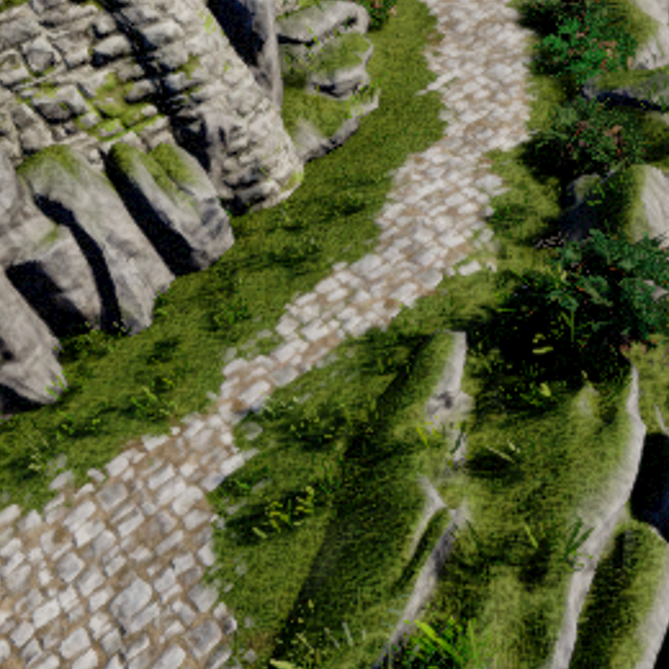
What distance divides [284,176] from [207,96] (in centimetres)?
202

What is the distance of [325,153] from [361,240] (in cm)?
304

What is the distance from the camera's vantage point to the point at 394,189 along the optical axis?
1491 cm

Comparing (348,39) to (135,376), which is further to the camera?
(348,39)

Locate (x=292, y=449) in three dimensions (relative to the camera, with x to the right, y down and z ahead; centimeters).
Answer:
(-48, 151, 1115)

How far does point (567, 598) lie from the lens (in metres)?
8.33

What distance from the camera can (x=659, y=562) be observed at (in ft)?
31.0

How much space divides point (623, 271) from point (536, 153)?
171 inches

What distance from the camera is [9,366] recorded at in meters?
12.6

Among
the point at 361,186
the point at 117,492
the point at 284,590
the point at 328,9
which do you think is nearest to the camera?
the point at 284,590

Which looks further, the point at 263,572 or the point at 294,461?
the point at 294,461

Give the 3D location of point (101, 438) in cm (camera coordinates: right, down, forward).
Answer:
(-319, 148, 1238)

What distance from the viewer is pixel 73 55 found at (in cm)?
1373

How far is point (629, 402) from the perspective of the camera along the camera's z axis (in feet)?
33.7

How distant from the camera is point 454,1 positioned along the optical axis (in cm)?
1928

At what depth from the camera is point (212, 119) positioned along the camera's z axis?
47.6ft

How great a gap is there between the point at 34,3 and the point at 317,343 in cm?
670

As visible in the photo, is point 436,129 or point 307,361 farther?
point 436,129

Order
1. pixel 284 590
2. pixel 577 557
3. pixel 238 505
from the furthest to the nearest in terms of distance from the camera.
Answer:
1. pixel 238 505
2. pixel 284 590
3. pixel 577 557

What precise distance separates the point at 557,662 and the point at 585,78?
12149 millimetres

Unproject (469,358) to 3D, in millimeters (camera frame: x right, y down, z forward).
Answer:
(2013, 348, 11709)

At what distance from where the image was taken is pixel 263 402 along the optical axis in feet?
39.3

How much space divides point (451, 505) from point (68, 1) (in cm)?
980
